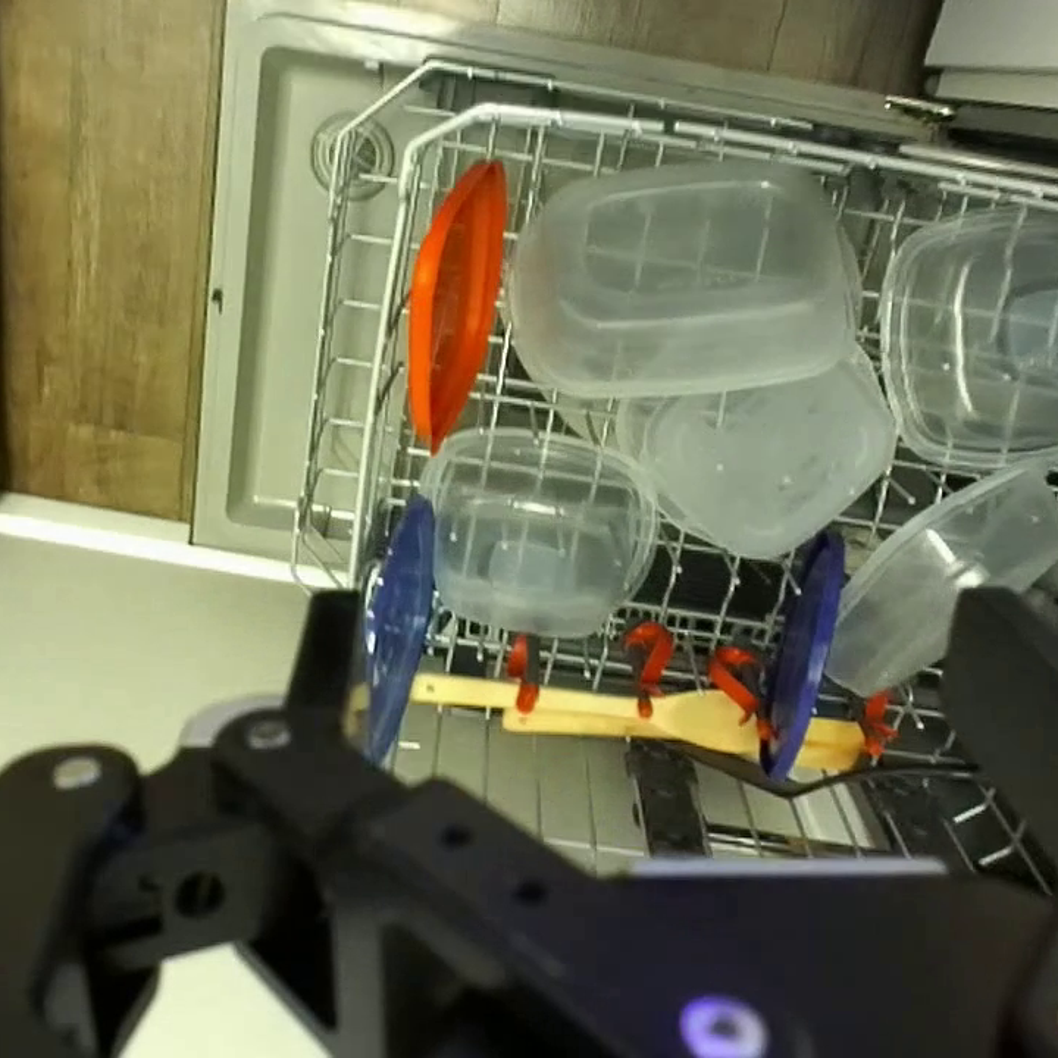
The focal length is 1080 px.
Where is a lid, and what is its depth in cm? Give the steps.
Location: (825, 563)
Opposite edges: (771, 778), (833, 533)
Apparent size = √((833 - 771)² + (778 - 533)²) = 253 px
Real size ≈ 17.4 cm
Distance = focal length · real size / apparent size = 1080 · 17.4 / 253 = 74.3 cm
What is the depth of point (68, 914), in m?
0.089
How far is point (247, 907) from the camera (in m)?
0.116
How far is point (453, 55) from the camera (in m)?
1.016
